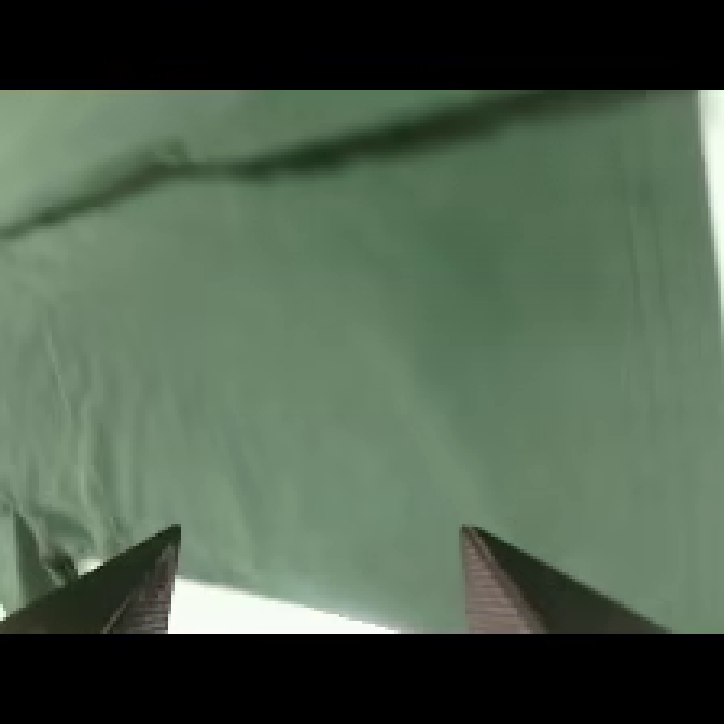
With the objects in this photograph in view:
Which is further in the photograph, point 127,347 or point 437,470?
point 127,347

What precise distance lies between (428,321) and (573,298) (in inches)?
2.01

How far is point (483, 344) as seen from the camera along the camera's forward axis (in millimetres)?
237

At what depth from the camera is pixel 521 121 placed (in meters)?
0.204

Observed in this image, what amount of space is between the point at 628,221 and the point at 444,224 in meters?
0.056

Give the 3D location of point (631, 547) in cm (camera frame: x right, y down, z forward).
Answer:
(9.8, 4.5, 22.8)

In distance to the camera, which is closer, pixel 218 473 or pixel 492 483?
pixel 492 483

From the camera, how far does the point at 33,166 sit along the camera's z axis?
0.365 metres

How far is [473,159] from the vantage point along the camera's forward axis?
0.217m

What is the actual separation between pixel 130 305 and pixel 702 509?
0.260 metres

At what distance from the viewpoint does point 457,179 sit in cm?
22.3

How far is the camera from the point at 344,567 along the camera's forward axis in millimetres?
321

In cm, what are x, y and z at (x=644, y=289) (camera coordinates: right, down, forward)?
(8.8, -3.0, 19.8)

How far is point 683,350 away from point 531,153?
6.8 cm

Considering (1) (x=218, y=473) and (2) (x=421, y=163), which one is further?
(1) (x=218, y=473)

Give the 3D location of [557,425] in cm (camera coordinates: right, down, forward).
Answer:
(7.5, 0.7, 23.0)

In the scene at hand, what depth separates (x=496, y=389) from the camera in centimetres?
24.0

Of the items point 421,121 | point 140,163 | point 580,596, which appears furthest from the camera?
point 140,163

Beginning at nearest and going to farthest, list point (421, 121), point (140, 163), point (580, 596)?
1. point (580, 596)
2. point (421, 121)
3. point (140, 163)

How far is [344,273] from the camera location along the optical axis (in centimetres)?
26.5

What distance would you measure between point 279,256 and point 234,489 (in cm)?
12.4

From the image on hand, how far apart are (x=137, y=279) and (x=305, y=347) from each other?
0.341ft

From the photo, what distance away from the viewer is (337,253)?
0.264 metres
